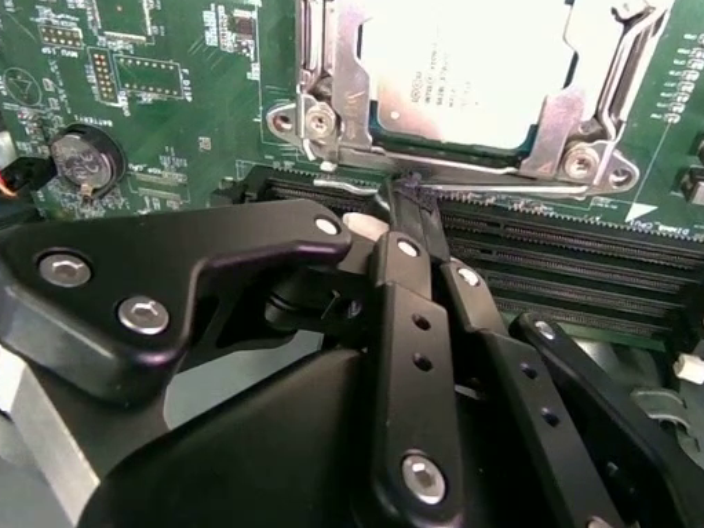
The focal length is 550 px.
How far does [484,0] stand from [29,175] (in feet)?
0.500

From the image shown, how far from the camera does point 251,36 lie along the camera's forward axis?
0.464 feet

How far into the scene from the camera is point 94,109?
0.168 meters

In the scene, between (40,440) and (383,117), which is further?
(383,117)

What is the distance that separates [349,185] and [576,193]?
6.4 centimetres

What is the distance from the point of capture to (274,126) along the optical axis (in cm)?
15.6

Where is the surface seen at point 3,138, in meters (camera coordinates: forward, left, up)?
(0.202, 0.129, 0.047)

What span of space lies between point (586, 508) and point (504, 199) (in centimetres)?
10.0

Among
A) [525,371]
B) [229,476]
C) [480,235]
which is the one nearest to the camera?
[229,476]

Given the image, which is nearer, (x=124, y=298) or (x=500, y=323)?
(x=124, y=298)

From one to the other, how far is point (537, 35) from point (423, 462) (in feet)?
0.321

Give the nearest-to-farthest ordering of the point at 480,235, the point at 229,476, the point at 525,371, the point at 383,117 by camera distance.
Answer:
the point at 229,476 → the point at 525,371 → the point at 383,117 → the point at 480,235

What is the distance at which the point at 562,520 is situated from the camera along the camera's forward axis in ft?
0.221

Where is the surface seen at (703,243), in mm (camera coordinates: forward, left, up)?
(151, -100, 6)

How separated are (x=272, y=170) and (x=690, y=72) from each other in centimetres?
11.4

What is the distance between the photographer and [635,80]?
0.402 feet

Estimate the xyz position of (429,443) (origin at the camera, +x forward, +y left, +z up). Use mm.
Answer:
(70, -10, -23)

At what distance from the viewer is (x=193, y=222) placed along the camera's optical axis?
0.310ft

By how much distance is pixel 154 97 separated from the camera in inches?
6.30

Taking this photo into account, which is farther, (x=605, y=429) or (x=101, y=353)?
(x=605, y=429)

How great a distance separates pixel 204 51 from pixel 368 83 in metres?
0.048

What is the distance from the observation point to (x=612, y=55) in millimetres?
120

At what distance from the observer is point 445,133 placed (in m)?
0.138
